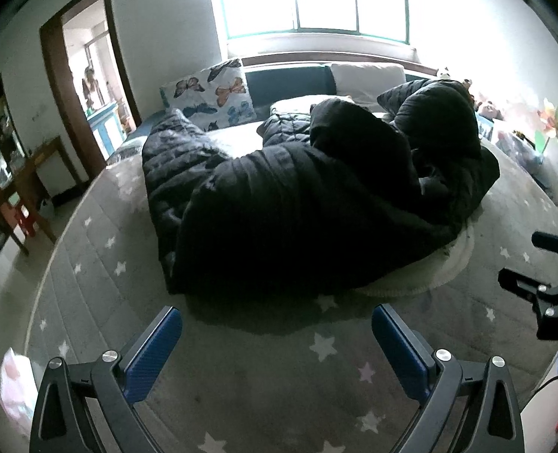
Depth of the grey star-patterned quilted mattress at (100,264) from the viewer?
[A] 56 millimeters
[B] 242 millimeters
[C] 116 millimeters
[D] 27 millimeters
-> [B]
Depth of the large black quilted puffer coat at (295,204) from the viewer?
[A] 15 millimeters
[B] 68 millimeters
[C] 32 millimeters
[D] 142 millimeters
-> [D]
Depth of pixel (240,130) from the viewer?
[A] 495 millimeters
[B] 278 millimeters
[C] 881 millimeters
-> [A]
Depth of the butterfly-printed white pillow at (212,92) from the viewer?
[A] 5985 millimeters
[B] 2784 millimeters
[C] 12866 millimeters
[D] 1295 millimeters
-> [D]
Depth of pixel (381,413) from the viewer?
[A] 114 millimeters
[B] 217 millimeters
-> [A]
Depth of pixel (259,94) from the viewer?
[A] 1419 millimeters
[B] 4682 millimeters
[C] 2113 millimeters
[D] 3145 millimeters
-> [A]
